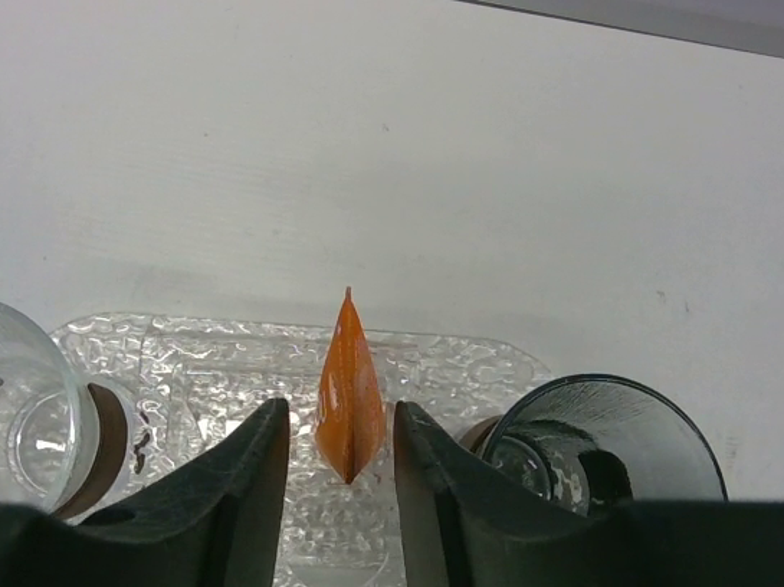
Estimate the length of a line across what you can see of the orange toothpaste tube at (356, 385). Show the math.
Real size ≈ 1.4 cm
Edges: (320, 385), (377, 385)
Apparent size = 377 - 320 = 57 px
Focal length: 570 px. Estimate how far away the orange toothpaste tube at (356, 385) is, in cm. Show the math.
Distance from the camera = focal length · real size / apparent size = 570 · 1.4 / 57 = 14.0 cm
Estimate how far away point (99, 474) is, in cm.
21.0
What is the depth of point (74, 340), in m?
0.279
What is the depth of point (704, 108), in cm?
34.0
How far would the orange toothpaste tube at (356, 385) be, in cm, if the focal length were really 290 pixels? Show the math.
Distance from the camera = focal length · real size / apparent size = 290 · 1.4 / 57 = 7.1 cm
